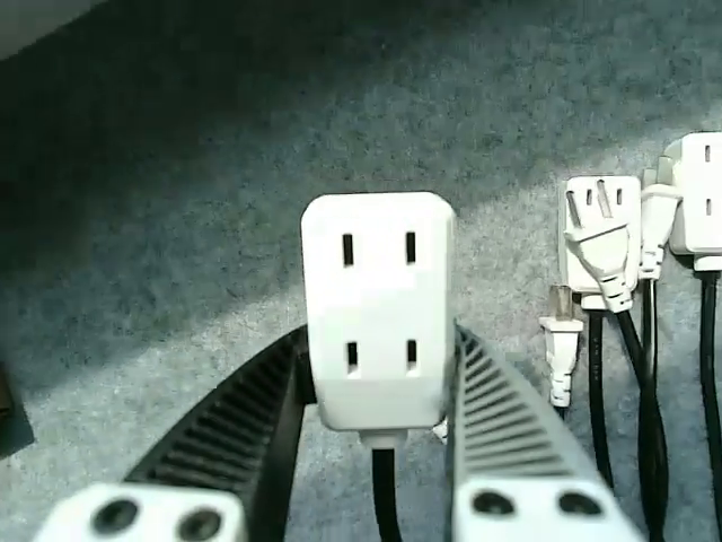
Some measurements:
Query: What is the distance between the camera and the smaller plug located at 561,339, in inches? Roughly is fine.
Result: Approx. 9 inches.
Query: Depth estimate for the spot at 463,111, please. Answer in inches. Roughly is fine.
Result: Approx. 9 inches.
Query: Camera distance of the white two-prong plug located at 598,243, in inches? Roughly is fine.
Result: Approx. 8 inches.
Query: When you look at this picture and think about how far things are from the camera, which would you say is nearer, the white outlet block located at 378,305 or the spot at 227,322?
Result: The white outlet block located at 378,305.
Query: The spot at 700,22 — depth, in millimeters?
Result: Approx. 219 millimeters.
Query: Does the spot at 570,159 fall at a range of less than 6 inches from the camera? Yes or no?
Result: No.
